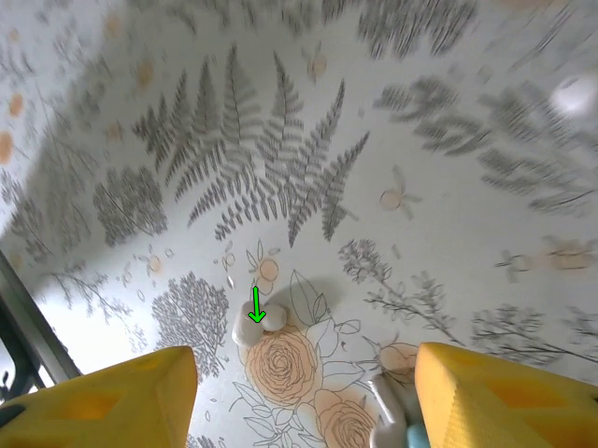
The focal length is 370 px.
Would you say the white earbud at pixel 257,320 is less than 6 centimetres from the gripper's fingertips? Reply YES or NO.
NO

